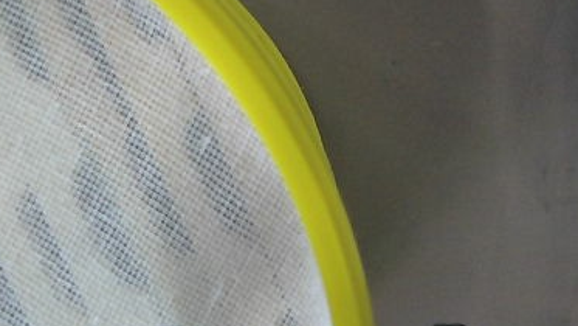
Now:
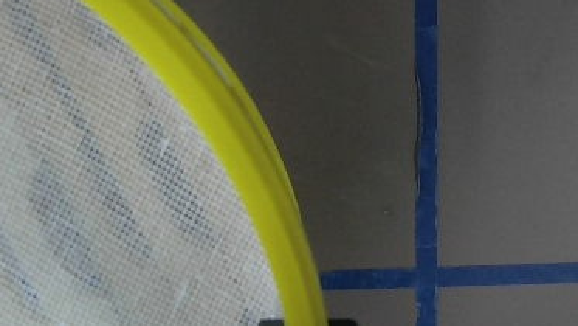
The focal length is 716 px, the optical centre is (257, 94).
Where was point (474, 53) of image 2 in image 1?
out of view
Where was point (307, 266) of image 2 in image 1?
moved
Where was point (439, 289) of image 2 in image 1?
out of view
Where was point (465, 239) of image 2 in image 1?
out of view
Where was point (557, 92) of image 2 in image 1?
out of view
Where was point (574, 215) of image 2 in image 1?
out of view
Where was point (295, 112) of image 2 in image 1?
out of view
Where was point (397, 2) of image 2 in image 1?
out of view
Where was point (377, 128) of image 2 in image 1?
out of view
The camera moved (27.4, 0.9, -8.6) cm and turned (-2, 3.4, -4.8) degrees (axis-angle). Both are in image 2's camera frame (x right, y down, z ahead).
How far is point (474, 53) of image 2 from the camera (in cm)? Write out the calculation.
Match in image 1: out of view, so can't triangulate
Estimated depth ~ 32.5 cm
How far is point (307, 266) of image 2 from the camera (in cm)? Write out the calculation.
Match in image 1: it moved, so can't triangulate
Estimated depth ~ 12.7 cm
